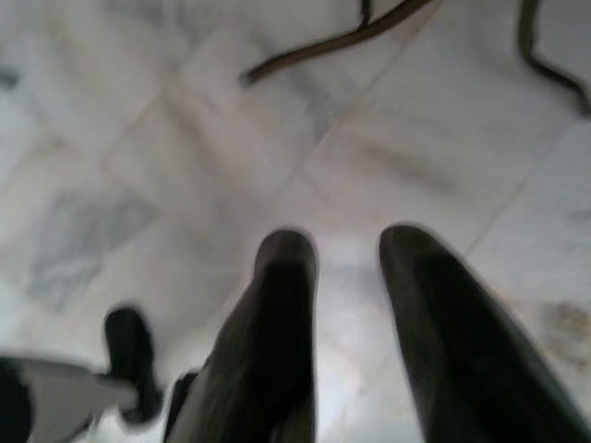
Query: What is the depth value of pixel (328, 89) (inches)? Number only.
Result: 25.7
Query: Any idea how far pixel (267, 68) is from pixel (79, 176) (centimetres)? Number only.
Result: 38.0
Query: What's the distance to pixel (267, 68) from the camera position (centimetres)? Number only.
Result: 65.6
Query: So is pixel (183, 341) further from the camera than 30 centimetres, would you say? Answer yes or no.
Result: yes
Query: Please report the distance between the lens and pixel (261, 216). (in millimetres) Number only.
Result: 642
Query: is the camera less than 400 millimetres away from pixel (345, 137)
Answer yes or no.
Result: no
